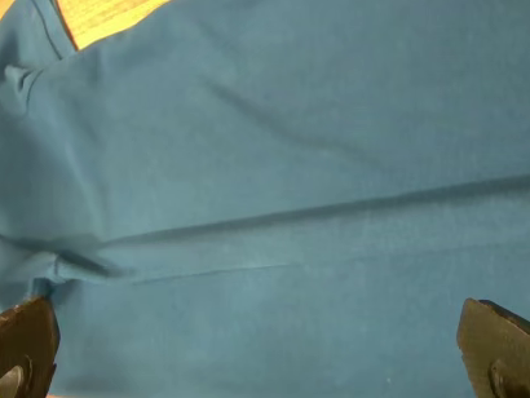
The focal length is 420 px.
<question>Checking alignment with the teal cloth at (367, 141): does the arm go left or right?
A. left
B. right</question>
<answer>B</answer>
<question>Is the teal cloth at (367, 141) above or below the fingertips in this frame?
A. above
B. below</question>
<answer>A</answer>
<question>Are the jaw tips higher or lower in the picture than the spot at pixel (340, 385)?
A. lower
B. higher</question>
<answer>B</answer>
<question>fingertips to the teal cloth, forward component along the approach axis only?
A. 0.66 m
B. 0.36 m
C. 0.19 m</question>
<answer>C</answer>
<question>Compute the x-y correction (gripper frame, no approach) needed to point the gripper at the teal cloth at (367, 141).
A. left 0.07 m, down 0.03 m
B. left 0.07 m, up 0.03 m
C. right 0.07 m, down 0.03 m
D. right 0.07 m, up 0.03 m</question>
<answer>C</answer>
